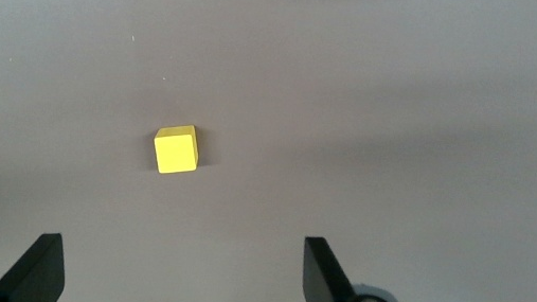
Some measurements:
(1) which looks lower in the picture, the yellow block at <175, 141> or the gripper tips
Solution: the gripper tips
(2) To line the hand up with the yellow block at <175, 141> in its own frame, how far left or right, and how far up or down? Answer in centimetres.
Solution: 3.6 centimetres left, 3.8 centimetres down
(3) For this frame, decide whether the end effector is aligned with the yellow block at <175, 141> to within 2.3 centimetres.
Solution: no
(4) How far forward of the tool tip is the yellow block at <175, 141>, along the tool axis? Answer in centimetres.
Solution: 36.2 centimetres
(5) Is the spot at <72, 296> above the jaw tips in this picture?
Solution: no
